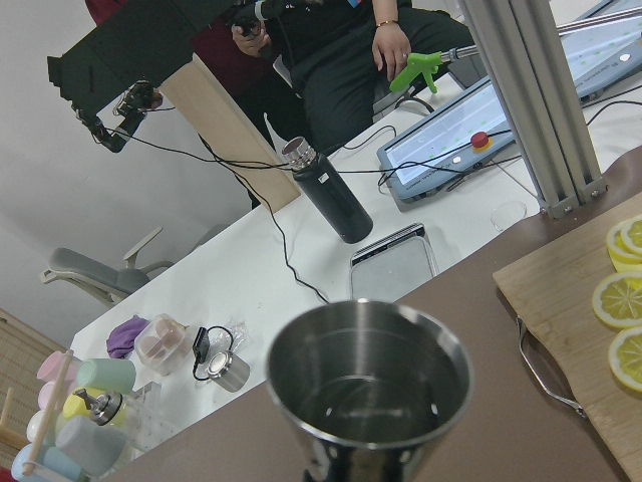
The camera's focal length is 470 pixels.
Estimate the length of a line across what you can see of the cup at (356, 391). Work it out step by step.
True size ≈ 8.4 cm
Edge pixels: (269, 391), (470, 391)
Size in the image = 470 - 269 = 201 px
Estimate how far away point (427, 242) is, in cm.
77.1
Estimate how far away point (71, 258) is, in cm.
165.0
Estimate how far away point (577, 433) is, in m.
0.382
